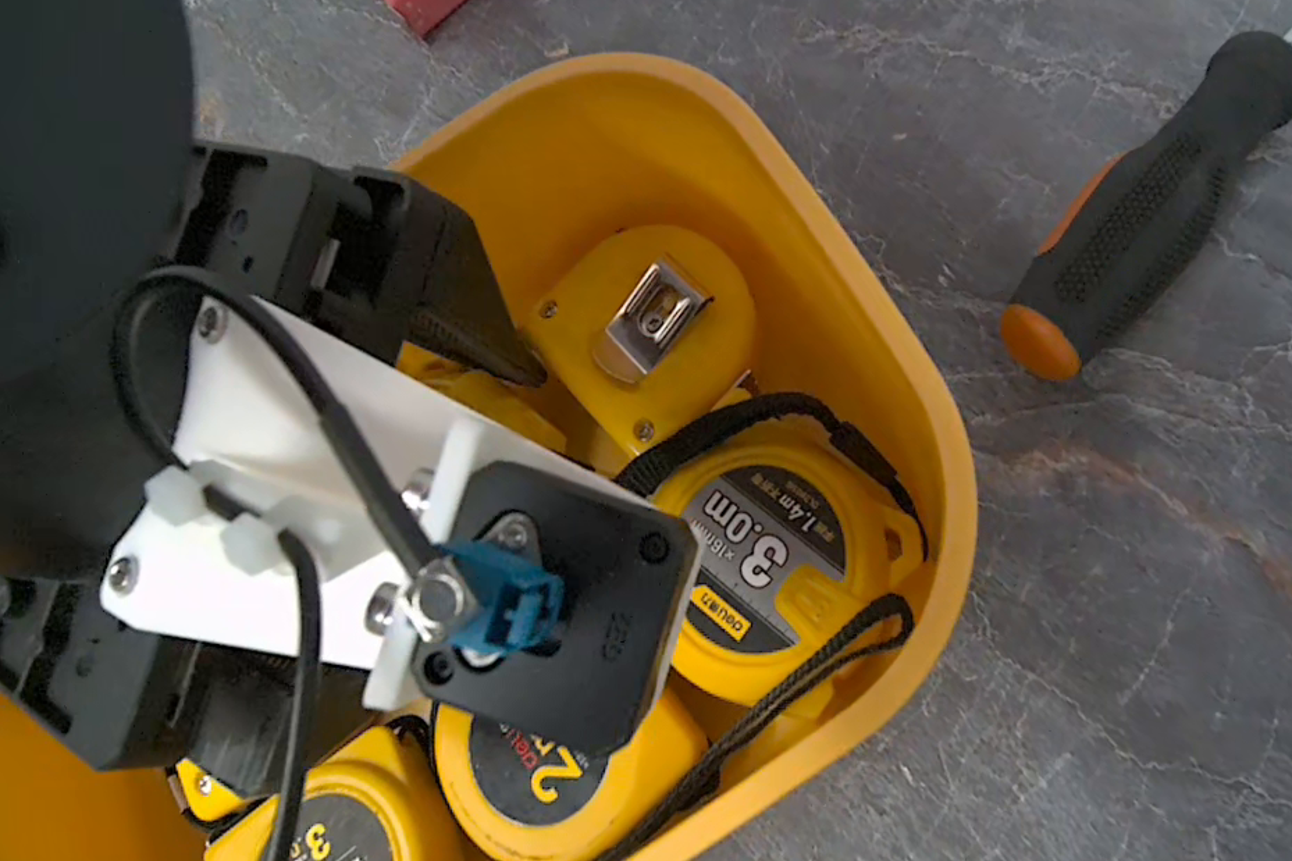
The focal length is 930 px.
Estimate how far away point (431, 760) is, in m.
0.237
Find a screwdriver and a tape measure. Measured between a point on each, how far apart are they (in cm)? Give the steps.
Screwdriver: at (1129, 237), depth ~ 21.8 cm
Tape measure: at (545, 804), depth ~ 21.2 cm
Offset across the image ~ 18.2 cm
Depth offset = 21.8 - 21.2 = 0.6 cm
Distance = sqrt(offset across the image**2 + depth offset**2) = sqrt(18.2**2 + 0.6**2) = 18.2 cm
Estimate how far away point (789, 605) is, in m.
0.207
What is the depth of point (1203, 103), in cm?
23.1
